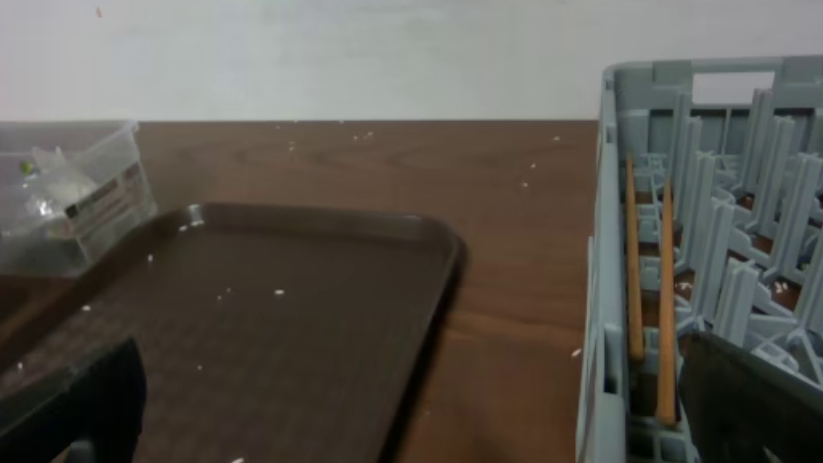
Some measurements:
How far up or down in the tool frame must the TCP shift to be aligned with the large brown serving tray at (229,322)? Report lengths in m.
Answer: Down: 0.170 m.
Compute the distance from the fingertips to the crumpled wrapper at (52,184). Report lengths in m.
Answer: Around 0.429 m.
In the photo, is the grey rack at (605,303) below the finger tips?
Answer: No.
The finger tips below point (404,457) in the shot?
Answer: No.
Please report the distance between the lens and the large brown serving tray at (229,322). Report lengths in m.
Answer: Around 0.372 m.
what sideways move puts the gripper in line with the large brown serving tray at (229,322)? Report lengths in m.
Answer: Left: 0.136 m.
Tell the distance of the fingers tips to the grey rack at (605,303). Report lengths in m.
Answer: Around 0.133 m.
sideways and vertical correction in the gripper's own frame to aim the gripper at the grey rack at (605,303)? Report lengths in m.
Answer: Right: 0.074 m and down: 0.054 m.
